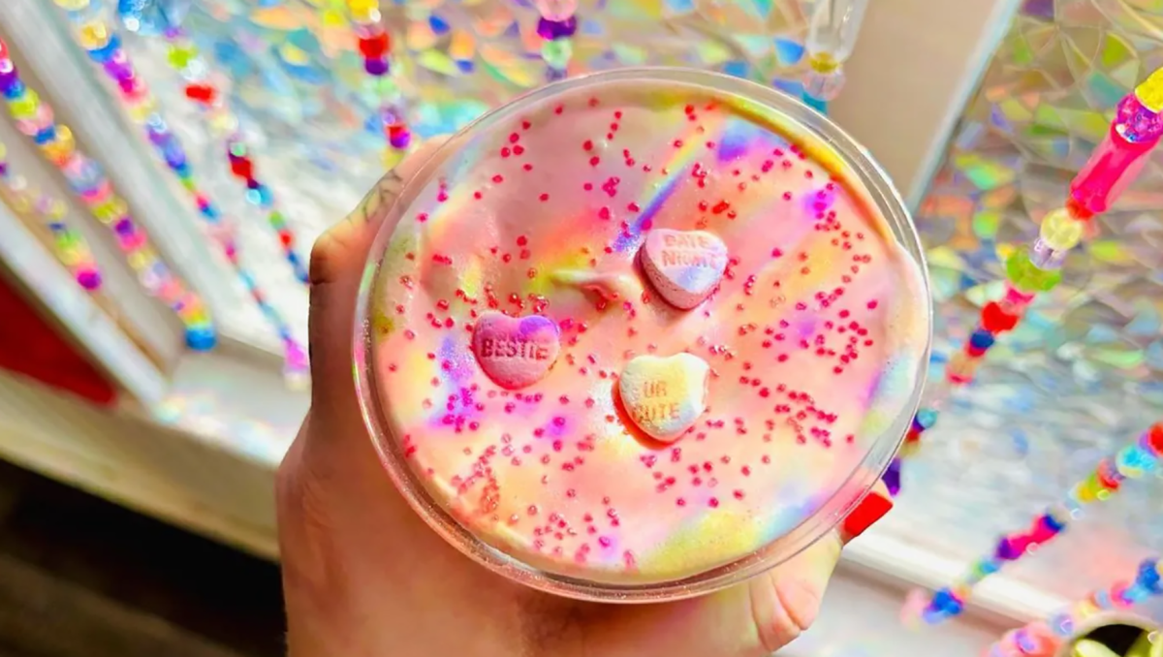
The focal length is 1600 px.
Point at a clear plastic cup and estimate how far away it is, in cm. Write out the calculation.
Position in the image: (644, 333)
Edge pixels: (364, 413), (923, 260)
Size in pixels = sqrt((923 - 364)^2 + (413 - 260)^2) = 580 px
Real size: about 10.4 cm
Distance from the camera = focal length * real size / size in pixels = 1600 * 10.4 / 580 = 28.7 cm
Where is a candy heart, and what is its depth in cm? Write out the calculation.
Position in the image: (664, 393)
Edge pixels: (624, 406), (707, 378)
Size in pixels = sqrt((707 - 624)^2 + (406 - 378)^2) = 88 px
Real size: about 1.5 cm
Distance from the camera = focal length * real size / size in pixels = 1600 * 1.5 / 88 = 27.3 cm
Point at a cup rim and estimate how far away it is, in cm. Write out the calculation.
Position in the image: (775, 546)
Edge pixels: (431, 527), (878, 169)
Size in pixels = sqrt((878 - 431)^2 + (527 - 169)^2) = 573 px
Real size: about 10.4 cm
Distance from the camera = focal length * real size / size in pixels = 1600 * 10.4 / 573 = 29.0 cm
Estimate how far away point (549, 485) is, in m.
0.28
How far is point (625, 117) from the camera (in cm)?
30.0
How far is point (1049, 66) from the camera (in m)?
0.35
